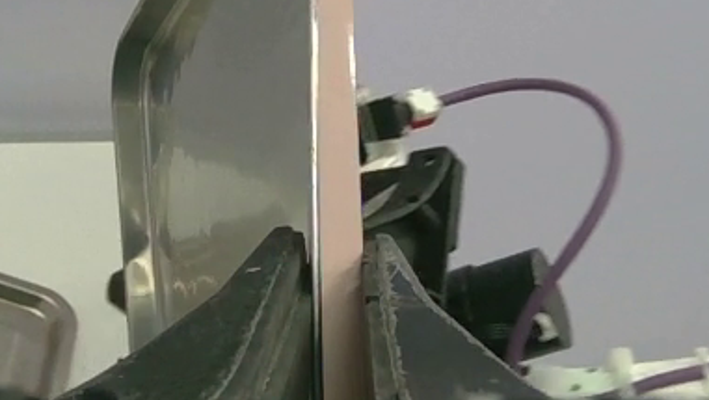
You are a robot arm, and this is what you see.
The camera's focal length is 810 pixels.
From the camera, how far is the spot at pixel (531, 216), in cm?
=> Close to 89.8 centimeters.
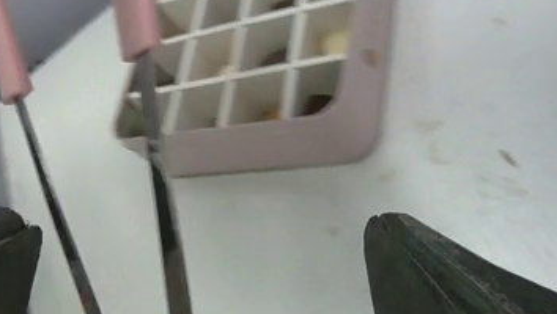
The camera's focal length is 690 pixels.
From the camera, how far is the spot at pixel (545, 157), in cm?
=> Close to 38.6 centimeters.
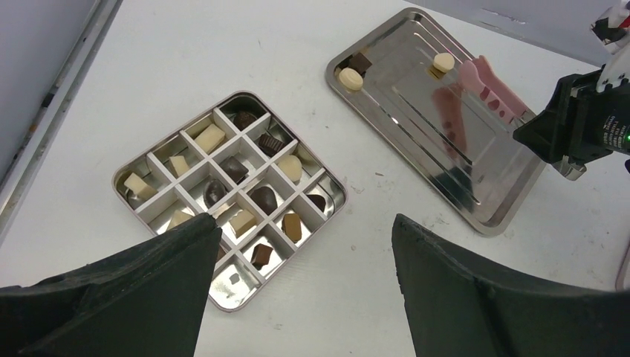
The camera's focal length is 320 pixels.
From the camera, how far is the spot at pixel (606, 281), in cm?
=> Close to 47.2 centimeters.
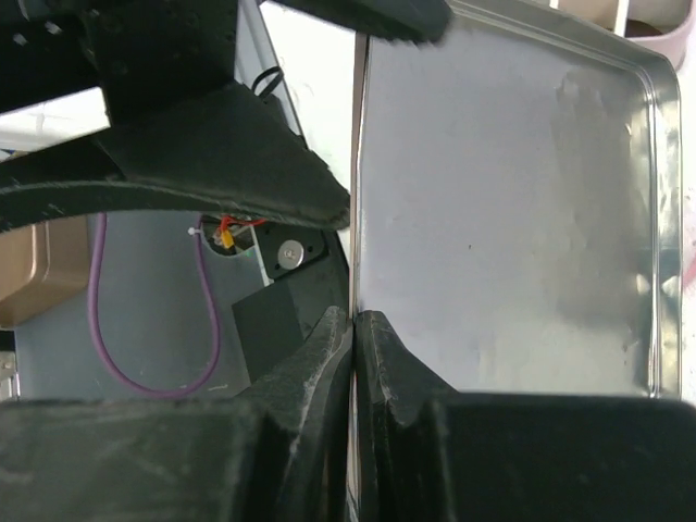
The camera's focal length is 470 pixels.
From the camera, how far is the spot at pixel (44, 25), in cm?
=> Close to 13.6 centimeters.
